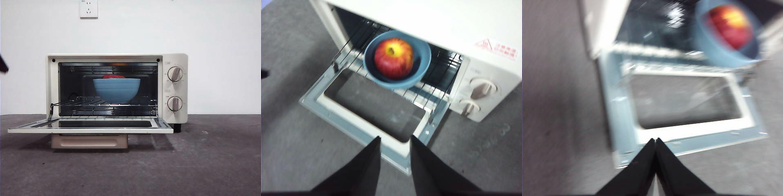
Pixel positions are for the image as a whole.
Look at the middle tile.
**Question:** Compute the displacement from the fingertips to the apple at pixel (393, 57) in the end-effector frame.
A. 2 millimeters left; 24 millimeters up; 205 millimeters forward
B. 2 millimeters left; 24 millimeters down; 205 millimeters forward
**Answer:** A

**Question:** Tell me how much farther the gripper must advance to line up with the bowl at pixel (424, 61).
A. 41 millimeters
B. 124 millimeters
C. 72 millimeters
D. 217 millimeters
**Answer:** D

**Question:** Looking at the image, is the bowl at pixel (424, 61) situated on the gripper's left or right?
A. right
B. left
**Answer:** A

